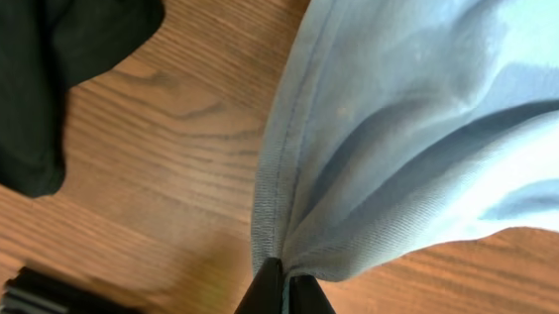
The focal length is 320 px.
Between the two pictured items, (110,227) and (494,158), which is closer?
(494,158)

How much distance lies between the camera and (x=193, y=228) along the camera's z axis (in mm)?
230

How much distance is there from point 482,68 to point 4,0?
0.232m

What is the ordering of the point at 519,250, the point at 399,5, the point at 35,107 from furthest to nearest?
1. the point at 519,250
2. the point at 35,107
3. the point at 399,5

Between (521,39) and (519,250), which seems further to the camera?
(519,250)

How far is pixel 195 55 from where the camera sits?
0.182 meters

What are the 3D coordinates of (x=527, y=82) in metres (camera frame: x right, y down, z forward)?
(0.128, -0.038, 0.161)

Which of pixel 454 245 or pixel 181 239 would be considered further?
pixel 181 239

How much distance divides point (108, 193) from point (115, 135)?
0.046 meters

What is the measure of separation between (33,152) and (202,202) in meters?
0.108

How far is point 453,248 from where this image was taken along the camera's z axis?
0.213 meters

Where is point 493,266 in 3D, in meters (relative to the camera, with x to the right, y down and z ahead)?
(0.148, 0.076, 0.216)

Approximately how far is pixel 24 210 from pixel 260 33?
219 mm

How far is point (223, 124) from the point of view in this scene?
19.7 cm

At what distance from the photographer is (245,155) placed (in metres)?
0.203

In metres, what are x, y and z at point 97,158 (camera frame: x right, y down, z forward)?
(-0.121, 0.001, 0.216)

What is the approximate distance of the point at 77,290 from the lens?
269 millimetres

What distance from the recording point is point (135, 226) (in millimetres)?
236

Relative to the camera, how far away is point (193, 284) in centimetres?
25.3

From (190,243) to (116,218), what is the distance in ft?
0.185

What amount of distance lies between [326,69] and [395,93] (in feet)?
0.122

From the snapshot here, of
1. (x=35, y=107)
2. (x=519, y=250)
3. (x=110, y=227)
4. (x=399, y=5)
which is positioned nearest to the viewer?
(x=399, y=5)

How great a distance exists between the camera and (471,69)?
0.159 meters
